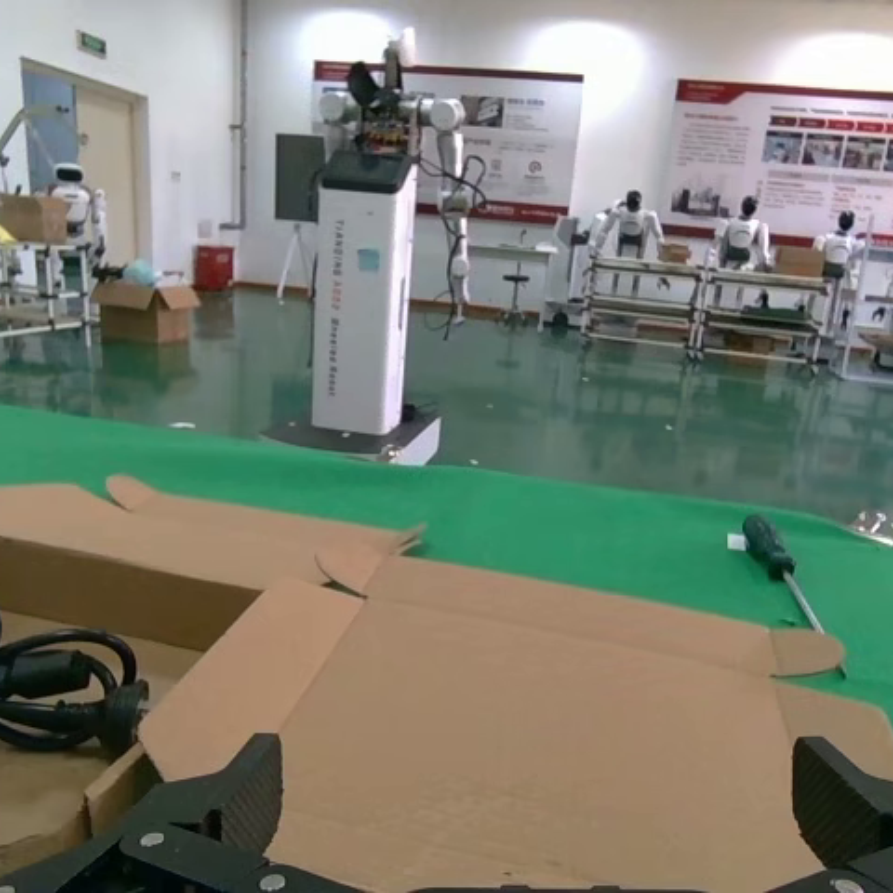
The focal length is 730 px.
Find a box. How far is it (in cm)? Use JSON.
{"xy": [146, 315], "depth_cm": 508.8}
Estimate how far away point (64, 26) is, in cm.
523.3
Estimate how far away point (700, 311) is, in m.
5.888
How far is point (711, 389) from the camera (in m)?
5.035
